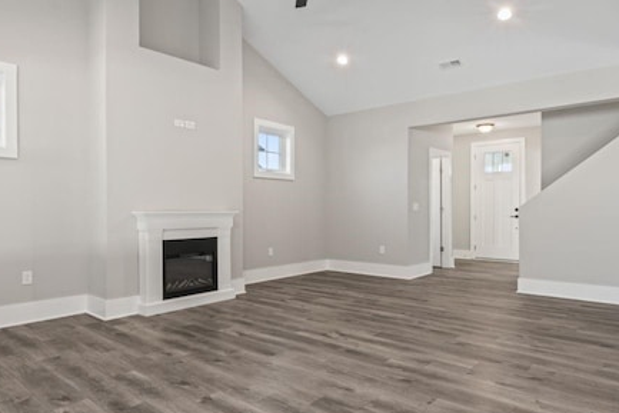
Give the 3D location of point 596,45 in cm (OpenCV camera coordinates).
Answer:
(321, -180, 453)

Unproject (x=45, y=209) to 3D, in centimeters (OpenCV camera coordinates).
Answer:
(-268, 3, 431)

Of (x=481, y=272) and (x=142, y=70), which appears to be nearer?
(x=142, y=70)

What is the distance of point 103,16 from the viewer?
14.5 ft

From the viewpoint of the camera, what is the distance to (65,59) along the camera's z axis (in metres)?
4.49

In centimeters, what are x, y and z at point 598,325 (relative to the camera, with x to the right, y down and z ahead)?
(275, 113, 381)

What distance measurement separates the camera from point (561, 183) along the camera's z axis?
512 centimetres

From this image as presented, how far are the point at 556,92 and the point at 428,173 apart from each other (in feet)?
8.16

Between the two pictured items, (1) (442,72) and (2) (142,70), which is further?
(1) (442,72)

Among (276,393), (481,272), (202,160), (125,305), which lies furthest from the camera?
(481,272)

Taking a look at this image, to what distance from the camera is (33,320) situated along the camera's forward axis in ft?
13.7

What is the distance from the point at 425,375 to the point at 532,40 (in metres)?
4.12

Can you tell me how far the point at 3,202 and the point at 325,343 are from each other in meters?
3.32

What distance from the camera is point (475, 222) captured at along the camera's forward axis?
9.44 meters

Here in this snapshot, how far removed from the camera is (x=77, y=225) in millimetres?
4540

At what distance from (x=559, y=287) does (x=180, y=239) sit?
184 inches

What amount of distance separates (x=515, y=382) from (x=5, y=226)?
4.56 meters

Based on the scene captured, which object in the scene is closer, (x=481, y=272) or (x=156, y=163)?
(x=156, y=163)

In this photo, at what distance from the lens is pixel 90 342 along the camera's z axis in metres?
3.51

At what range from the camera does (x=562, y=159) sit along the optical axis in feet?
18.7

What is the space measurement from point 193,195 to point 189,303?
50.9 inches

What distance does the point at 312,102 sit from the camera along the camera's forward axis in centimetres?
739

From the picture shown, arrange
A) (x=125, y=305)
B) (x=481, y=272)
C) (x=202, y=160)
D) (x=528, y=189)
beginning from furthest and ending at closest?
1. (x=528, y=189)
2. (x=481, y=272)
3. (x=202, y=160)
4. (x=125, y=305)
